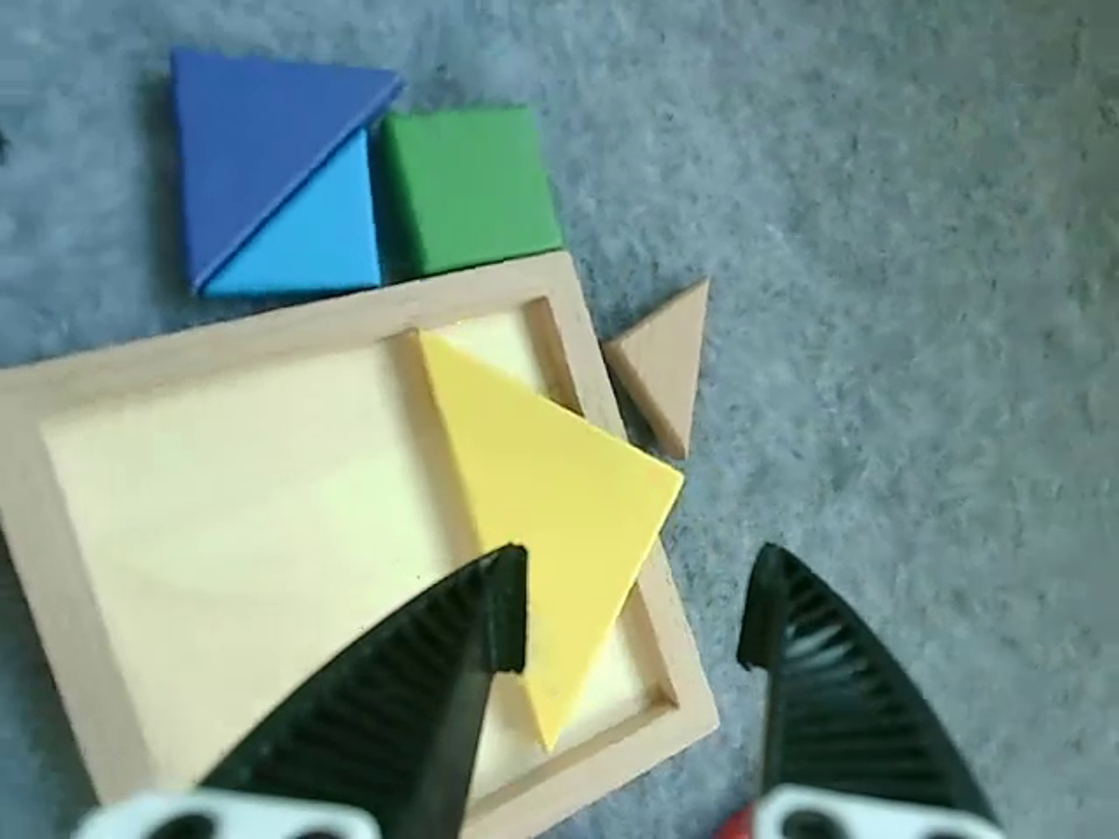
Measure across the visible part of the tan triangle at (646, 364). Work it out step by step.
Actual span ≈ 2.4 cm
Edge pixels: (605, 359), (699, 371)
Span in the image = √((699 - 605)² + (371 - 359)²) = 95 px
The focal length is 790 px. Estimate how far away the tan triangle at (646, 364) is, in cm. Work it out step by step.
Distance from the camera = focal length × actual span / span in the image = 790 × 2.4 / 95 = 20.0 cm
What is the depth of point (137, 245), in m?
0.16
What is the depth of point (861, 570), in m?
0.22
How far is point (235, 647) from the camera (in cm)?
15.4
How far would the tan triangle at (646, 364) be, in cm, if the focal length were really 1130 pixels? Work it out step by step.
Distance from the camera = focal length × actual span / span in the image = 1130 × 2.4 / 95 = 28.5 cm
